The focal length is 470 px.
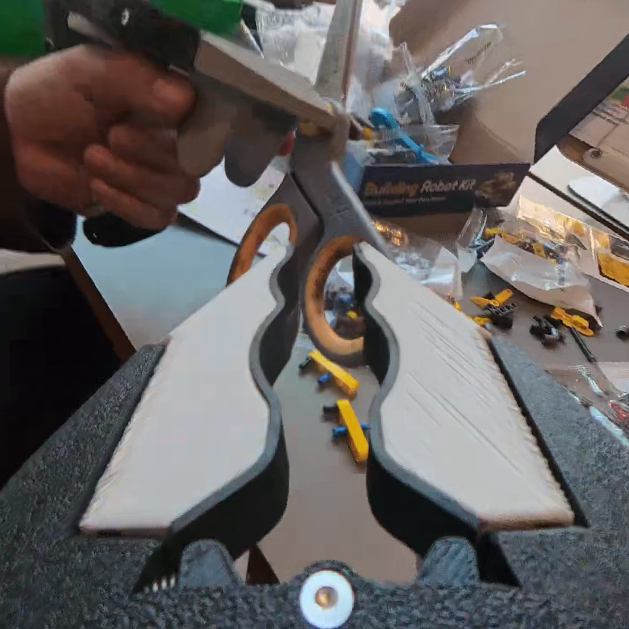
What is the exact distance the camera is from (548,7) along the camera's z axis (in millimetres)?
563

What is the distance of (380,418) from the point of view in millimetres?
80

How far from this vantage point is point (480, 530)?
6.3cm

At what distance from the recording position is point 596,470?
70 millimetres

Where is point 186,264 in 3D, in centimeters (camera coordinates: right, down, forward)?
(-9.5, -3.8, 35.6)

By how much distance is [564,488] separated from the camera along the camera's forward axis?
2.67 inches

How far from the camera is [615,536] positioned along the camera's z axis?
6.2 centimetres

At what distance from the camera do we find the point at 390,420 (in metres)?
0.079

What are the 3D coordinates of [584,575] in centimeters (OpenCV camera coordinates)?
(3.3, 3.2, 5.8)

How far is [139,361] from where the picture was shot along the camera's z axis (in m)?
0.092

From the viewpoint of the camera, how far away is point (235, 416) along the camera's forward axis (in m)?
0.080
